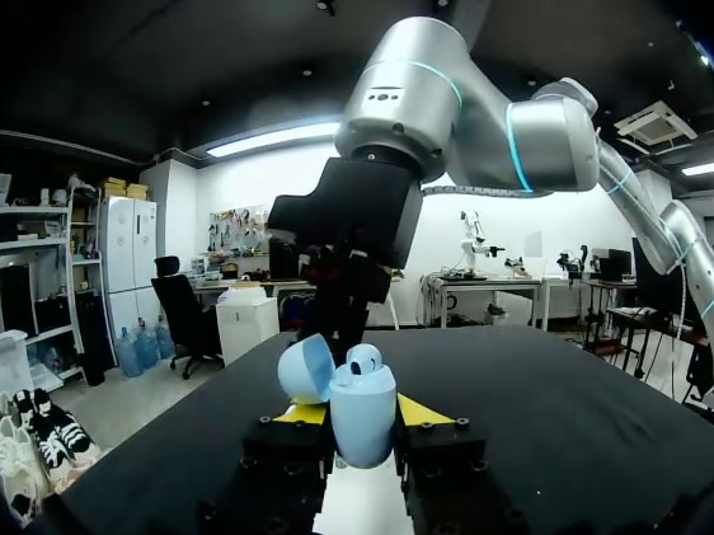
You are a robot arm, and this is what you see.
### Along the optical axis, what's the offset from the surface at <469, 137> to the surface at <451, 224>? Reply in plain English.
The depth gap between the surface at <469, 137> and the farther surface at <451, 224> is 2.75 m.

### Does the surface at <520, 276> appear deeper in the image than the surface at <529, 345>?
yes

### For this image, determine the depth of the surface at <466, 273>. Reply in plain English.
Relative to the camera, the surface at <466, 273> sits at a depth of 2.30 m.

